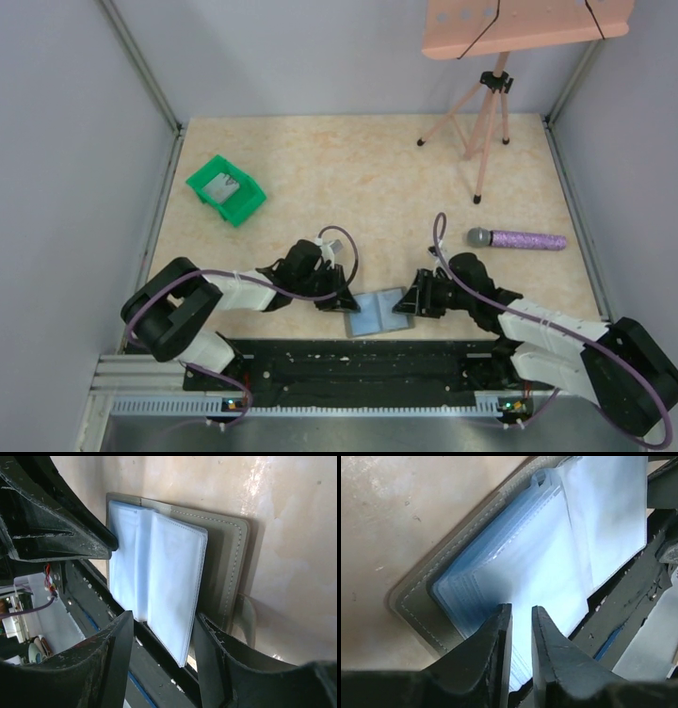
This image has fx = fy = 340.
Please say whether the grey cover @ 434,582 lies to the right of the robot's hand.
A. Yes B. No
B
